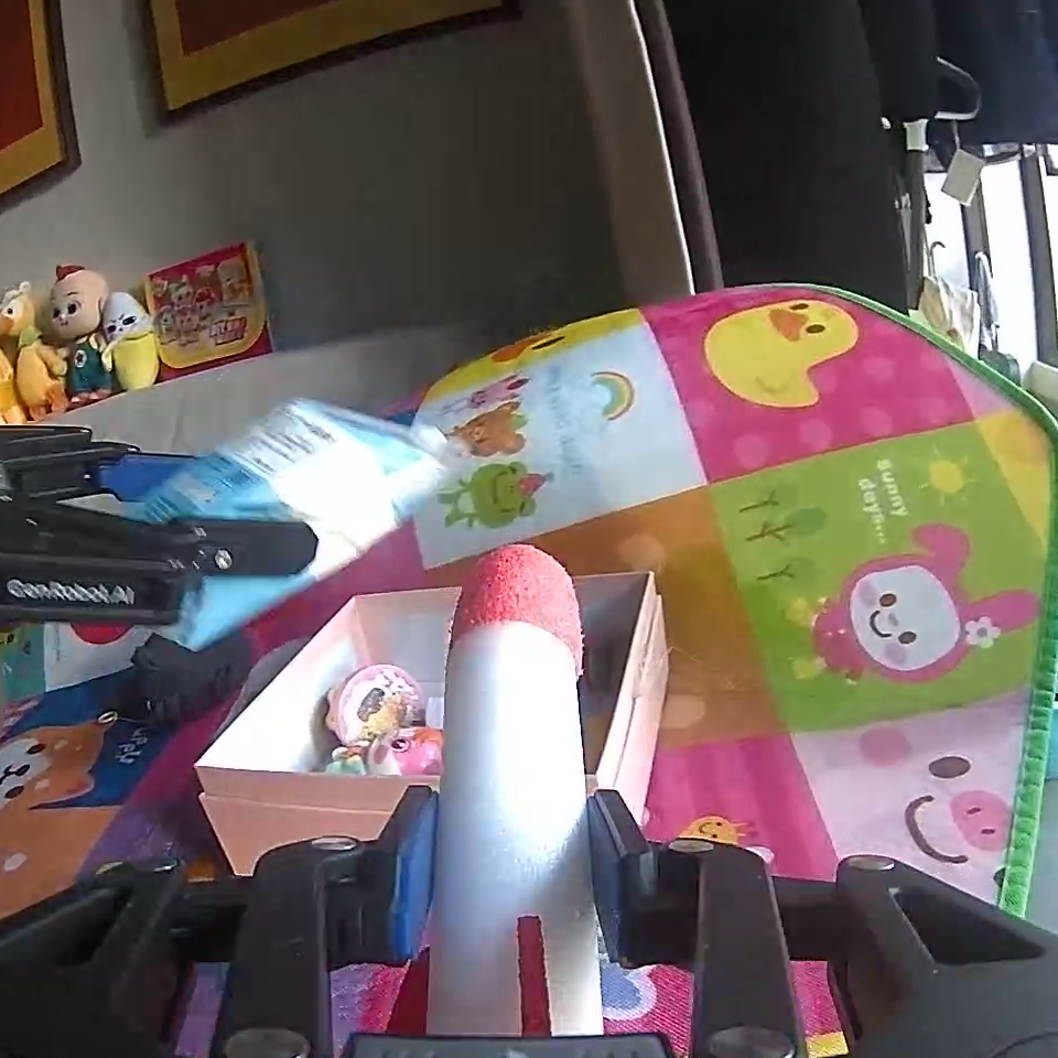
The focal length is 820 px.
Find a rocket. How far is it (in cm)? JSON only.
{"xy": [511, 920], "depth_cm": 10.8}
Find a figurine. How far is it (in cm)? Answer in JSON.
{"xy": [132, 338], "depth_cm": 139.6}
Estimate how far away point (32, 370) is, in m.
1.459
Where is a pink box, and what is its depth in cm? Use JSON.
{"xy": [267, 796], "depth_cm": 35.5}
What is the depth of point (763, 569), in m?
0.498
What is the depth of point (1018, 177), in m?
2.743
